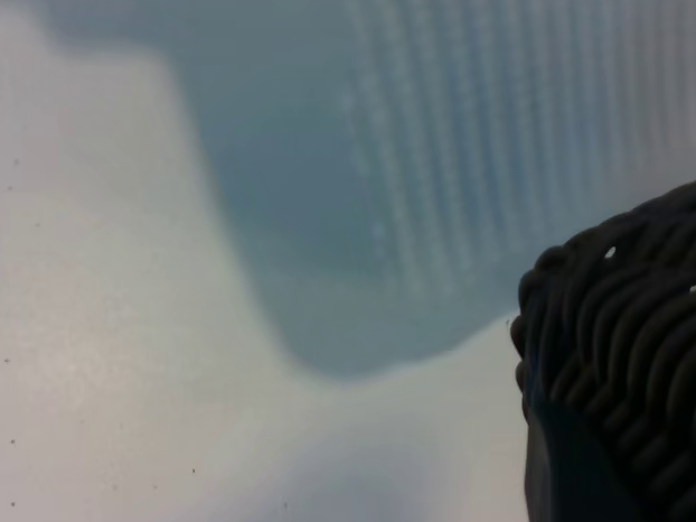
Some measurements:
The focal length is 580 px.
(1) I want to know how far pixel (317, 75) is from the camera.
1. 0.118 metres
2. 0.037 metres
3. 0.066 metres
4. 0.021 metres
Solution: 1
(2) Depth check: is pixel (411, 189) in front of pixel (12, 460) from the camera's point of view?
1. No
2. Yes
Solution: 1
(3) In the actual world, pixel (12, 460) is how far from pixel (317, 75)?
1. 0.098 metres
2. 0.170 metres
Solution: 1
